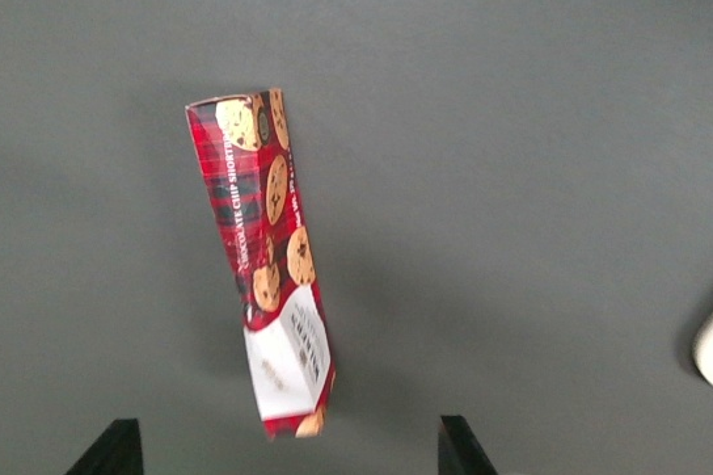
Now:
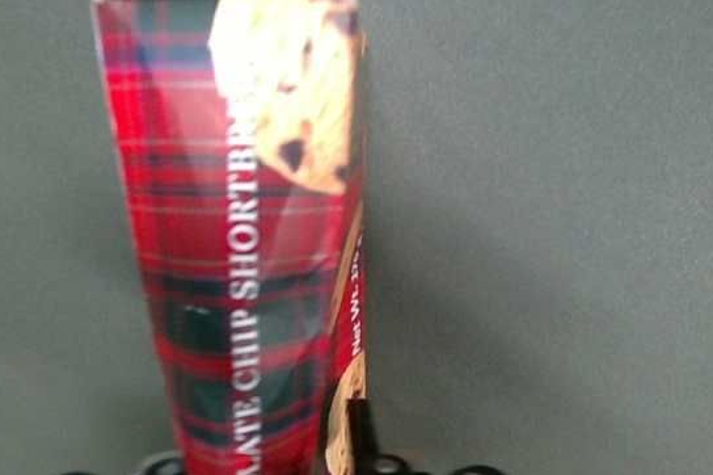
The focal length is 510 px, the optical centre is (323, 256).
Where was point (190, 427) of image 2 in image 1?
[222, 222]
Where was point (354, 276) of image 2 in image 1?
[292, 191]
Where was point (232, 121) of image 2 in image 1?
[224, 134]
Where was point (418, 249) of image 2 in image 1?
[319, 175]
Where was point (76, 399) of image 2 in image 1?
[175, 271]
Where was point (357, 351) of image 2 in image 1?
[299, 225]
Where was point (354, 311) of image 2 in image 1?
[294, 206]
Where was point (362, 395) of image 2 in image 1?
[306, 247]
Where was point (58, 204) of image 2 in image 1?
[159, 178]
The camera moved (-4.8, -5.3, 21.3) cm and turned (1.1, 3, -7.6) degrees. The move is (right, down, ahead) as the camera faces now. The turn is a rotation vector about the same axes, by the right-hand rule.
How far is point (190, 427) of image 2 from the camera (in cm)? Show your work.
Same point in image 1: (222, 222)
Lens distortion: small
Corrected for the turn = (222, 222) rotated by (-1.1, -3, 7.6) degrees = (199, 216)
Disparity in y = 216 − 427 = -211 px
Pixels from centre = 216 − 256 = -40 px
Depth = (focal length × move down − pixels from centre × move ahead) ÷ disparity = (510 × (-5.3) − (-40) × 21.3) ÷ (-211) = (-2703 − (-852)) ÷ (-211) = -1851 ÷ (-211) = 8.8 cm
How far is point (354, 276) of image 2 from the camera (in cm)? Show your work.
Same point in image 1: (292, 191)
Lens distortion: small
Corrected for the turn = (292, 191) rotated by (-1.1, -3, 7.6) degrees = (274, 195)
Disparity in y = 195 − 276 = -81 px
Pixels from centre = 195 − 256 = -61 px
Depth = (focal length × move down − pixels from centre × move ahead) ÷ disparity = (510 × (-5.3) − (-61) × 21.3) ÷ (-81) = (-2703 − (-1299.3)) ÷ (-81) = -1403.7 ÷ (-81) = 17.3 cm
